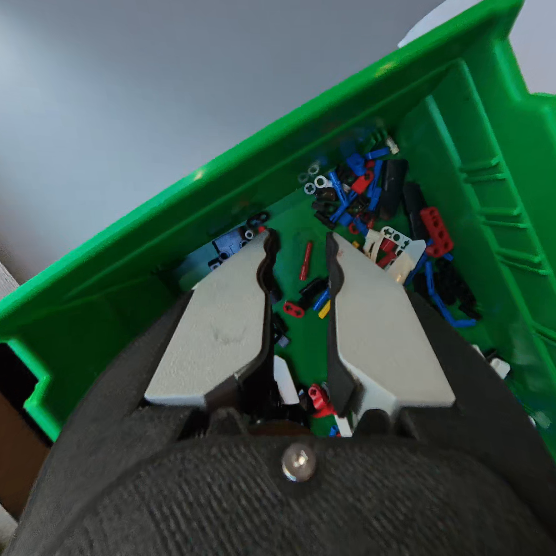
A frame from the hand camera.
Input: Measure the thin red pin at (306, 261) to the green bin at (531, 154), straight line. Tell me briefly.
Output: Around 12.7 cm.
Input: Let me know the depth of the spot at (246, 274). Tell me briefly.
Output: About 10.3 cm from the camera.
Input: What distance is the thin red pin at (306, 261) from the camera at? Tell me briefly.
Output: Looks like 19.2 cm.
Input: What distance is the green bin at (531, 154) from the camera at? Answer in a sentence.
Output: That's 9.1 cm.
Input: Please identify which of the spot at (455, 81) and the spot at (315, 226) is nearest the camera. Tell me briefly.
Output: Should be the spot at (455, 81).
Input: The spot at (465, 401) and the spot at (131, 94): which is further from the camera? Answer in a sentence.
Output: The farther one is the spot at (131, 94).
